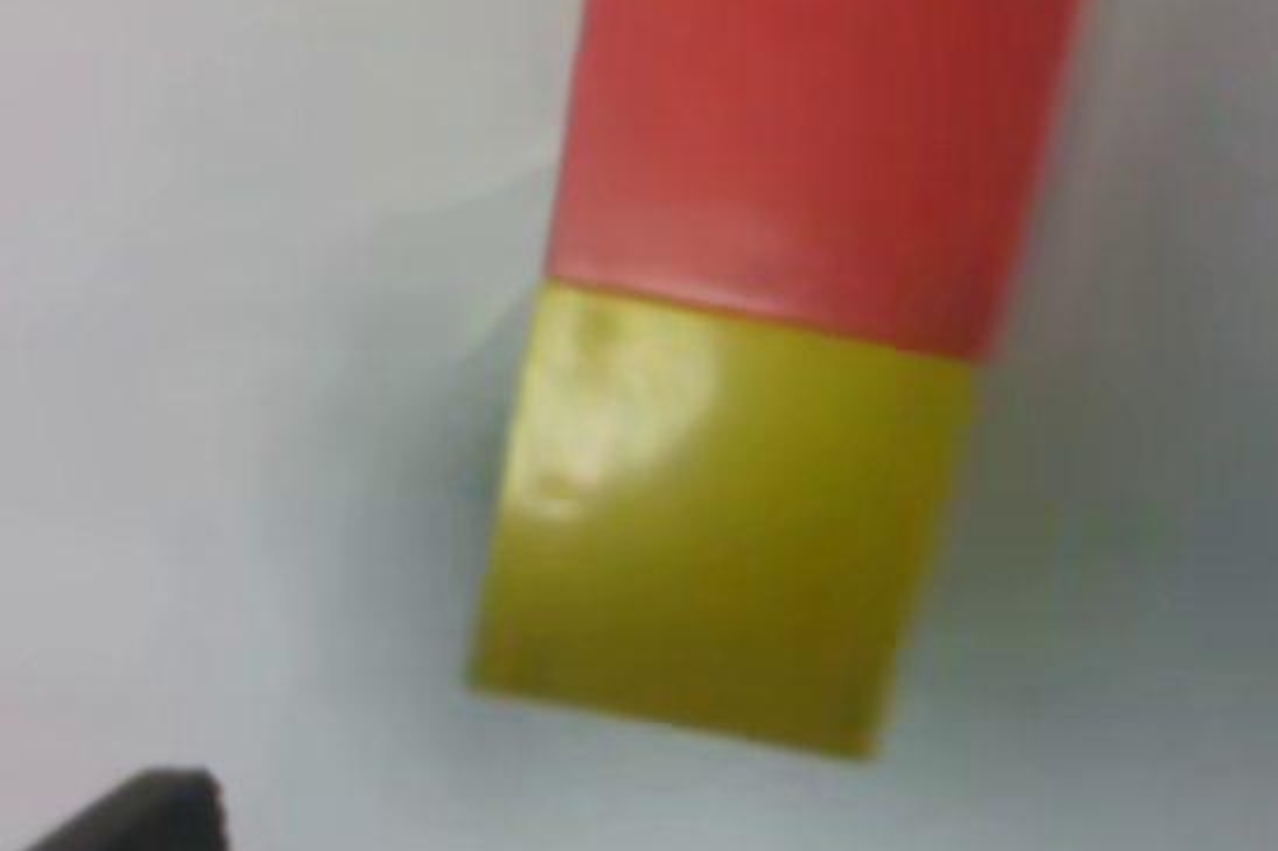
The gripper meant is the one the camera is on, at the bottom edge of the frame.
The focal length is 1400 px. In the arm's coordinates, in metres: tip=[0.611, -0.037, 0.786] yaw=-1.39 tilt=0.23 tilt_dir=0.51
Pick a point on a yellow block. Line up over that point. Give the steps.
Yellow block: at (724, 483)
Spot straight below the gripper: (800, 776)
Offset right in the picture ≈ -0.007 m
Offset up in the picture ≈ 0.028 m
Picture right, in the arm's axes = (cos(yaw), sin(yaw)) = (cos(-1.39), sin(-1.39)) = (0.180, -0.984)
Picture up, in the arm's axes = (-sin(yaw), cos(yaw)) = (0.984, 0.180)
Move = offset right · picture right + offset up · picture up = -0.007 · (0.180, -0.984) + 0.028 · (0.984, 0.180) = (0.026, 0.012) m
Target = tip + move = (0.611, -0.037) + (0.026, 0.012) = (0.637, -0.025) m
Length of the move = √(0.026² + 0.012²) = 0.029 m
Lined up before the move (within 0.02 m)? 0.029 ≥ 0.02, so no
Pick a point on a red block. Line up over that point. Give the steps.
Red block: at (817, 82)
Spot straight below the gripper: (800, 776)
Offset right in the picture ≈ 0.001 m
Offset up in the picture ≈ 0.064 m
Picture right, in the arm's axes = (cos(yaw), sin(yaw)) = (cos(-1.39), sin(-1.39)) = (0.180, -0.984)
Picture up, in the arm's axes = (-sin(yaw), cos(yaw)) = (0.984, 0.180)
Move = offset right · picture right + offset up · picture up = 0.001 · (0.180, -0.984) + 0.064 · (0.984, 0.180) = (0.063, 0.011) m
Target = tip + move = (0.611, -0.037) + (0.063, 0.011) = (0.674, -0.026) m
Length of the move = √(0.063² + 0.011²) = 0.064 m
Lined up before the move (within 0.02 m)? 0.064 ≥ 0.02, so no
